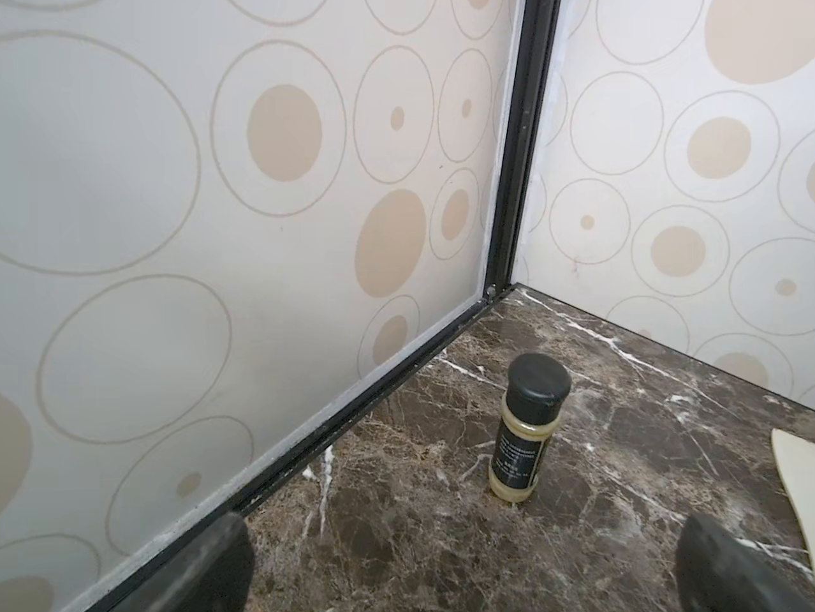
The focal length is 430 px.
gripper aperture needed for the small dark-capped bottle at column 541, row 382? [millimetres] A rough figure will do. Digits only. -> 34
How long is it, the small dark-capped bottle at column 541, row 382? [millimetres] A rough figure will do. Digits only. -> 110
How much distance separates the camera from the marble at column 413, row 579? [millimetres] A rough figure will do. Digits only. -> 269
Please give distance of the small dark-capped bottle at column 541, row 382 from the marble at column 413, row 579. [millimetres] A rough figure will do. Digits only. -> 140
